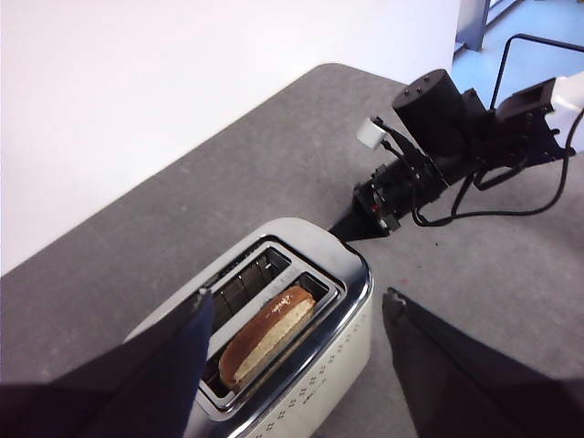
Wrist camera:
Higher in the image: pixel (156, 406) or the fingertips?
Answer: The fingertips.
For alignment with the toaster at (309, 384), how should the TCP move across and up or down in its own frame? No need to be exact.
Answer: 1cm right / 20cm down.
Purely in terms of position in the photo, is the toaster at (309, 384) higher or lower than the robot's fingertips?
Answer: Lower.
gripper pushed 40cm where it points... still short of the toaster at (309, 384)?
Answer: No.
